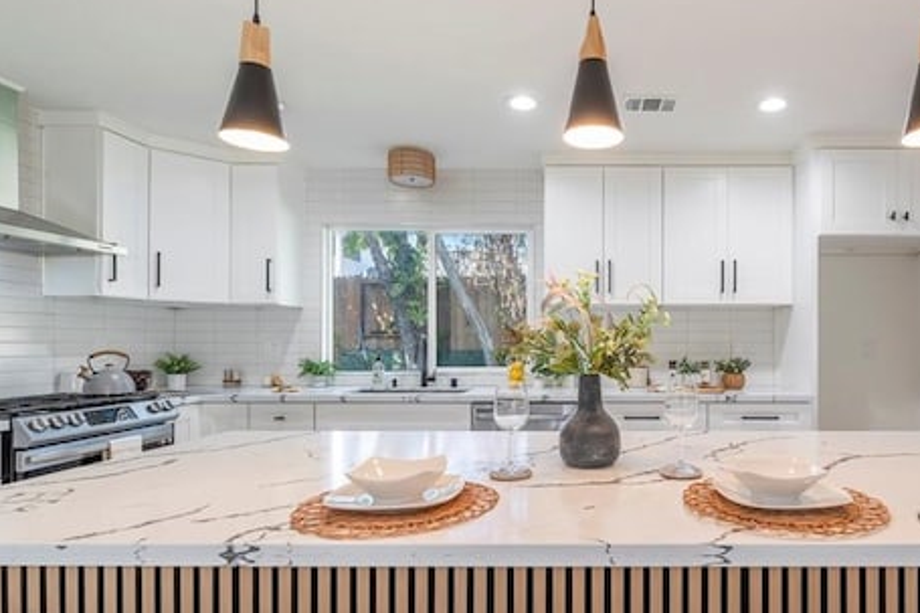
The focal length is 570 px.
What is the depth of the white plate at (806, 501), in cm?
120.0
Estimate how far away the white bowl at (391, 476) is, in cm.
118.3
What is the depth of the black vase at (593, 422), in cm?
154.0
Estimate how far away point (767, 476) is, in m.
1.183
